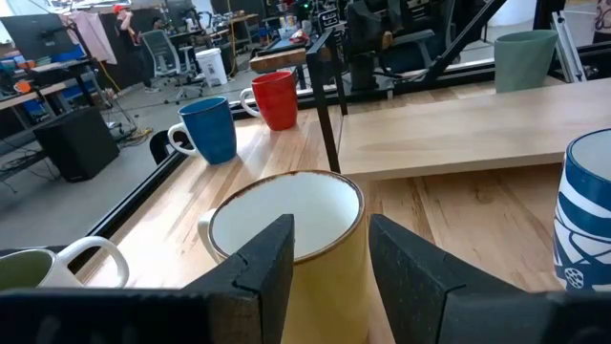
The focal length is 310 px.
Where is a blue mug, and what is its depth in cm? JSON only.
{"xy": [206, 125], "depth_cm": 51.6}
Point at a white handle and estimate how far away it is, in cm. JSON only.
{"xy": [92, 242], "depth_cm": 27.3}
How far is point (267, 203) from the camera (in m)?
0.208
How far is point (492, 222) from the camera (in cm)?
30.3
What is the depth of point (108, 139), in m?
3.368
